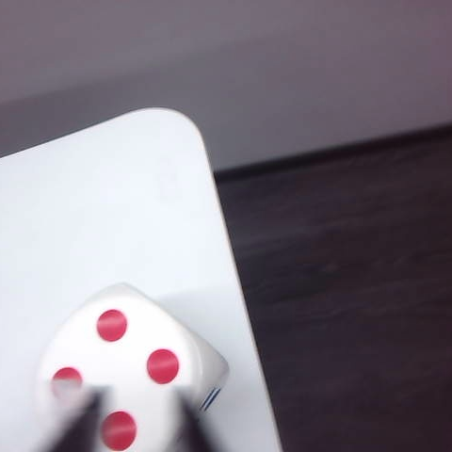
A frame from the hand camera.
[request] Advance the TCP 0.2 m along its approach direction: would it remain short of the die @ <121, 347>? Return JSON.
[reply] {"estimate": false}
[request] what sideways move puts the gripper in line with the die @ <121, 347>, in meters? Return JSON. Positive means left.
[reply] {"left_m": 0.023}
